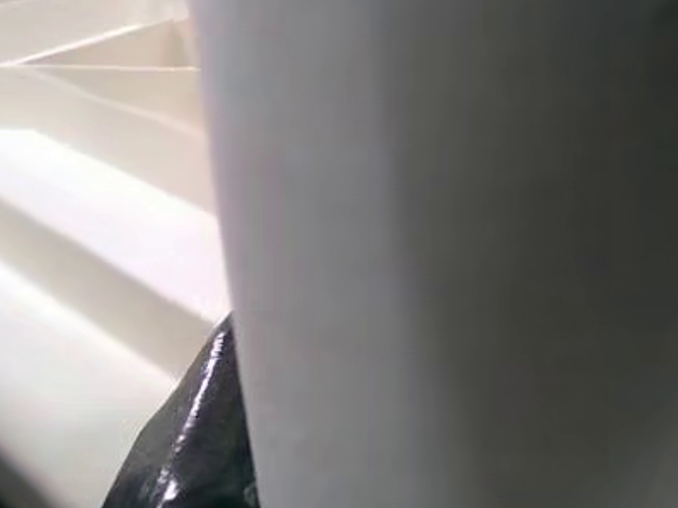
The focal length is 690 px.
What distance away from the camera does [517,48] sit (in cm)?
4.1

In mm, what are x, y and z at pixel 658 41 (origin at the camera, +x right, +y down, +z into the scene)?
(19, -13, 40)

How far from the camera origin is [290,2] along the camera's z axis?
0.149 feet

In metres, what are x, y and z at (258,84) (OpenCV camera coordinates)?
(-0.006, -0.012, 0.050)

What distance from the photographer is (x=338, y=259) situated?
2.02 inches

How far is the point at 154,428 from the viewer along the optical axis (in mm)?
66

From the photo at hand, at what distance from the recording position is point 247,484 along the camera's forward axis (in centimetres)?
6.1

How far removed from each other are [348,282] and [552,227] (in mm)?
16

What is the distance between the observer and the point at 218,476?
0.198ft

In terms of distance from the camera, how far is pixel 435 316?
50 millimetres

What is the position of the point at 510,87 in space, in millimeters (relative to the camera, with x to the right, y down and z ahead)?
(11, -10, 42)

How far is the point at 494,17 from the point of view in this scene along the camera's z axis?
0.04 metres

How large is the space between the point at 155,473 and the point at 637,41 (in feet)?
0.17

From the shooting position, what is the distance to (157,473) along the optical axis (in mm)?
60

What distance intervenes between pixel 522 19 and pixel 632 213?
0.01 metres

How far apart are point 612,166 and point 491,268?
0.035ft
